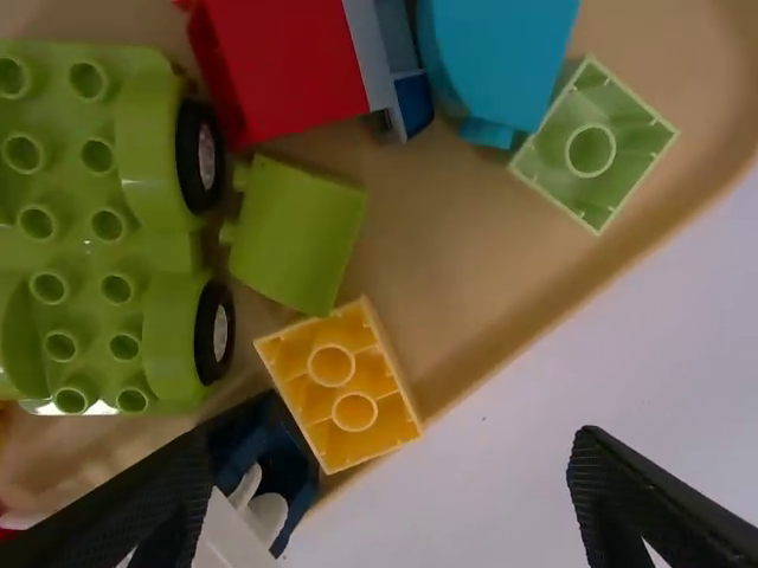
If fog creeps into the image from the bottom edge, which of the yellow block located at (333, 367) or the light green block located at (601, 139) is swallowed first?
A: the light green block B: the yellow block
B
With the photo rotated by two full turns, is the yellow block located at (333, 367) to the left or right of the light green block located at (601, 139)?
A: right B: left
B
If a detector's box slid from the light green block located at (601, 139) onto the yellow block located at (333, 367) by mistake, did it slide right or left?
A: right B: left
B
